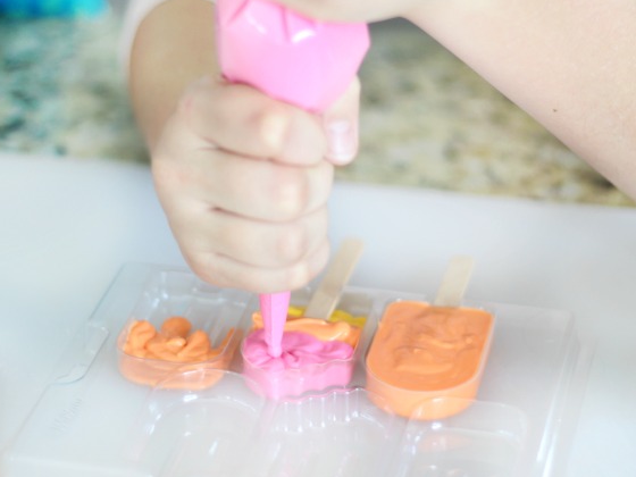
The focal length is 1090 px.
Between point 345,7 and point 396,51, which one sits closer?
point 345,7

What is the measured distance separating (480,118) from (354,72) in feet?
1.84

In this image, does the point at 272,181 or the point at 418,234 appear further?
the point at 418,234

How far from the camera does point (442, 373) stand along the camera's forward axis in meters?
0.56

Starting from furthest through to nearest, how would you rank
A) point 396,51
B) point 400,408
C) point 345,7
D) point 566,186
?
point 396,51 > point 566,186 > point 400,408 > point 345,7

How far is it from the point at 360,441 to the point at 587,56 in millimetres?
250

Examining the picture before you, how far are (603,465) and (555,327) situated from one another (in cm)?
10

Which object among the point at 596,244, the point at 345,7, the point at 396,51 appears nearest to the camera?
the point at 345,7

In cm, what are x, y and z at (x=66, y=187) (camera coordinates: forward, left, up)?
(77, 18, 4)

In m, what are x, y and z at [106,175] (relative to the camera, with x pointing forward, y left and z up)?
(0.78, 0.15, 0.05)

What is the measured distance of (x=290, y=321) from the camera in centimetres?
60

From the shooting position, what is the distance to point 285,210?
0.49 metres

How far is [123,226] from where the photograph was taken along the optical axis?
0.73 metres

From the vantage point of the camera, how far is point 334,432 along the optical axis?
0.54 meters

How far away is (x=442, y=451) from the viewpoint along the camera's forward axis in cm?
52

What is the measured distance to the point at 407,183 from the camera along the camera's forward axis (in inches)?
35.7

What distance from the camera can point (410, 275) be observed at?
68 cm

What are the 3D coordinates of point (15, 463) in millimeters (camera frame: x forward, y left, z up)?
(526, 147, -109)

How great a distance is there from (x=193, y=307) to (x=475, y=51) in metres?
0.22

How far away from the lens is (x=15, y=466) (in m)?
0.53

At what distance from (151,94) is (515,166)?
0.32 m

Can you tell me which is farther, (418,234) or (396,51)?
(396,51)

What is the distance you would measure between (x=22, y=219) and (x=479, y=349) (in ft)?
1.11
